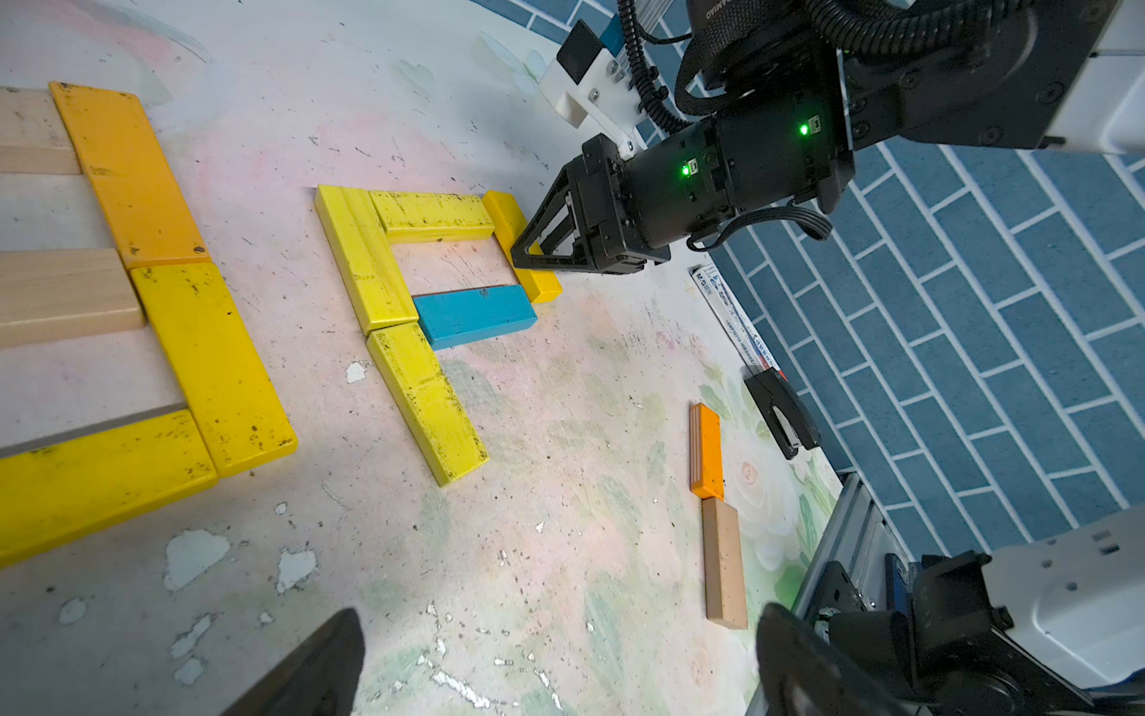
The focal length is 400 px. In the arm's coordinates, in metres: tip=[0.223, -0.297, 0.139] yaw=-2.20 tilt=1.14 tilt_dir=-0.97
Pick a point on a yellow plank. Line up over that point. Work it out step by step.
Yellow plank: pixel (197, 321)
Going straight down, the gripper lands at: (392, 631)
Gap right in the image: about -0.112 m
Gap up in the image: about 0.106 m
Image right, in the arm's axes = (cos(yaw), sin(yaw)) = (cos(-2.20), sin(-2.20)) = (-0.589, -0.808)
Image up, in the arm's axes = (-sin(yaw), cos(yaw)) = (0.808, -0.589)
Move = gap right * image right + gap up * image up = -0.112 * (-0.589, -0.808) + 0.106 * (0.808, -0.589) = (0.152, 0.028) m
Goal = tip + move = (0.223, -0.297) + (0.152, 0.028) = (0.375, -0.269) m
Distance to move = sqrt(0.152^2 + 0.028^2) = 0.155 m
Lined up before the move (within 0.02 m)? 0.155 >= 0.02, so no
